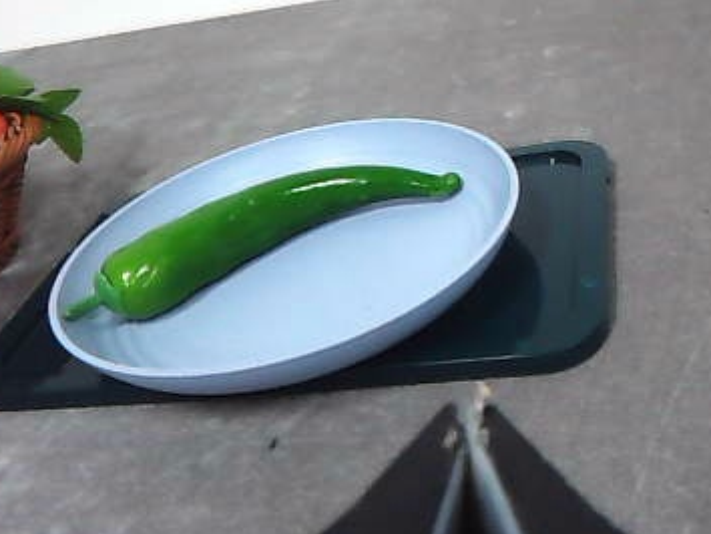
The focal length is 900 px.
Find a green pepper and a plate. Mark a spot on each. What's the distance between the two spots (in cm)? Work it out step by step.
Green pepper: at (155, 274), depth ≈ 37.3 cm
Plate: at (352, 286), depth ≈ 37.8 cm
Offset across the image ≈ 8.0 cm
Depth offset = 37.8 − 37.3 = 0.5 cm
Distance = √(offset across the image² + depth offset²) = √(8.0² + 0.5²) = 8.0 cm
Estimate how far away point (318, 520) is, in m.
0.283
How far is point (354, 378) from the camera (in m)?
0.330
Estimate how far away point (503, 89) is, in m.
0.525
